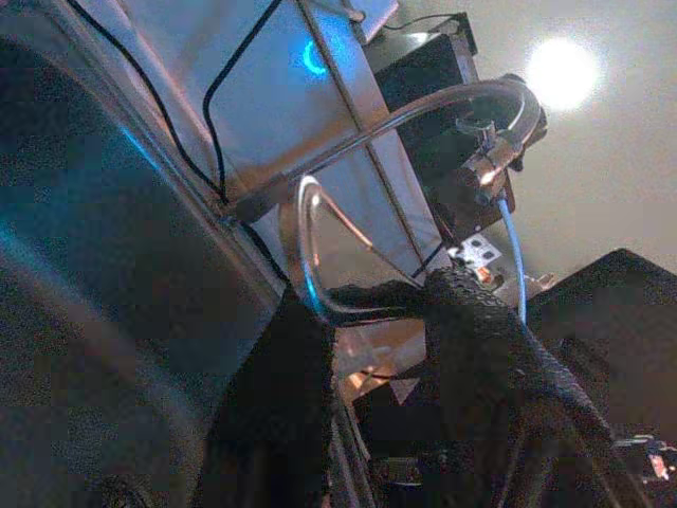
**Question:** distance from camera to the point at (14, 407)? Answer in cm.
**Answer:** approx. 34 centimetres

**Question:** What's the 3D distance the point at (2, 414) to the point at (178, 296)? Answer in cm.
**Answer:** approx. 18 centimetres

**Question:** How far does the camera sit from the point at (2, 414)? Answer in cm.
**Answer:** approx. 32 centimetres

